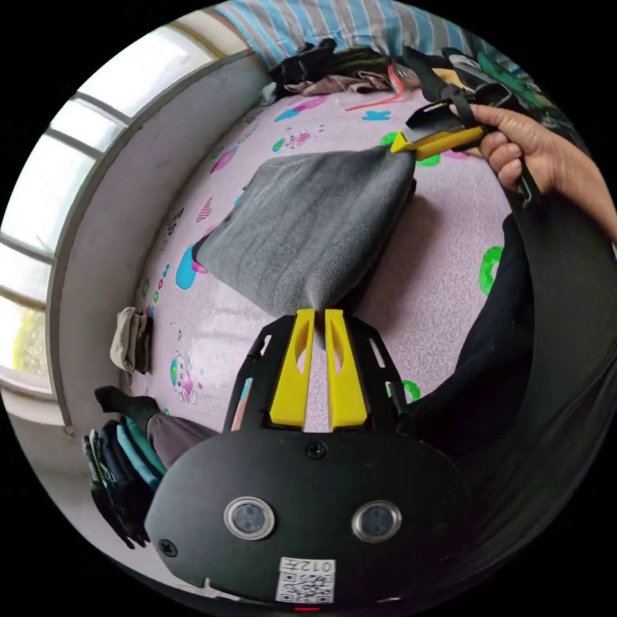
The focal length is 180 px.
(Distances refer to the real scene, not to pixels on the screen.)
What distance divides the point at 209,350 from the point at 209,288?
0.132 m

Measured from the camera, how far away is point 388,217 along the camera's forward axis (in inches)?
6.64

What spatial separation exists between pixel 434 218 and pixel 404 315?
0.501 feet

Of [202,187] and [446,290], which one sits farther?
[202,187]

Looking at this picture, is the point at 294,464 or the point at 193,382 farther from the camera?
the point at 193,382

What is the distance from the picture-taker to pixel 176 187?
23.13 inches

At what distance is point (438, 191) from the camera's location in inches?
7.93

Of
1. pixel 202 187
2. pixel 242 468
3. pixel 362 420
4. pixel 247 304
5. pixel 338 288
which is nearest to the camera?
pixel 242 468

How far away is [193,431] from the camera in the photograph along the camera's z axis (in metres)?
0.274

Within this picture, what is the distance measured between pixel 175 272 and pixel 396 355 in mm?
589

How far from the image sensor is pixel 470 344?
0.489ft

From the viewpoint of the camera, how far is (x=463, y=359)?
0.493 feet

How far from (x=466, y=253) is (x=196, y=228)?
634 millimetres

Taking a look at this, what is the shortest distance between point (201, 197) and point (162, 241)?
0.265 meters

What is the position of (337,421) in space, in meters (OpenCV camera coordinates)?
(0.010, 0.041, 0.061)

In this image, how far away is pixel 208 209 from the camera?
0.438 metres

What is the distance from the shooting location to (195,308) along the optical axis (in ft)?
1.207

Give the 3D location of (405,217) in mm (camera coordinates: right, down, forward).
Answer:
(138, -138, 219)

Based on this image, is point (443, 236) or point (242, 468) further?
point (443, 236)

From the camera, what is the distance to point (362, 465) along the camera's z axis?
41 mm

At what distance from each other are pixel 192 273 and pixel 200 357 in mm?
217

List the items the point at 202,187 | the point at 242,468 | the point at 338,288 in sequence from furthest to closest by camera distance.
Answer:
the point at 202,187, the point at 338,288, the point at 242,468

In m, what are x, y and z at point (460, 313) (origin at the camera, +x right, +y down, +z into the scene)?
(0.181, 0.001, 0.173)
